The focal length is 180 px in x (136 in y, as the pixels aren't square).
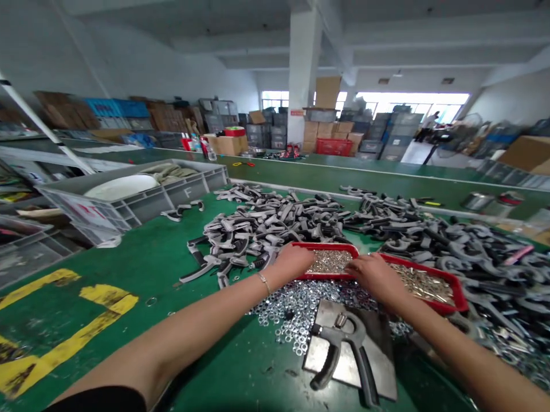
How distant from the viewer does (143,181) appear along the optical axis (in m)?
0.907

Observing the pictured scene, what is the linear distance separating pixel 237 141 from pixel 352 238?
1663 mm

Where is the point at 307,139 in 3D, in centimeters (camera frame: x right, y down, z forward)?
(75.7, -197.5, 401.6)

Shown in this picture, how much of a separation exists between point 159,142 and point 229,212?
212.9 centimetres

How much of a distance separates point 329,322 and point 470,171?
2372 mm

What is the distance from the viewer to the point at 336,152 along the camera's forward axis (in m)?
3.625

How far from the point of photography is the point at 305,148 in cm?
434.0

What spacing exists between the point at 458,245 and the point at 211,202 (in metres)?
0.941

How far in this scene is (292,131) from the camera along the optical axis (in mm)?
4328

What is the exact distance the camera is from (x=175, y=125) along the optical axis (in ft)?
22.048

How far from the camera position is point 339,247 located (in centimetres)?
49.6

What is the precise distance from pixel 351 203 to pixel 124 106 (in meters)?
3.059

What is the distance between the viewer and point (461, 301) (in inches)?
12.55

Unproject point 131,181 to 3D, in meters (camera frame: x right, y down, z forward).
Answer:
(-0.658, -0.146, 0.922)

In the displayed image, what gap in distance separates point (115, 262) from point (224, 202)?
18.25 inches

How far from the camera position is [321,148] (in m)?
3.723

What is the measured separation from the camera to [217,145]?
1.846 metres

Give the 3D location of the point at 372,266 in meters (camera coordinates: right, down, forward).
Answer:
(0.187, 0.155, 0.314)
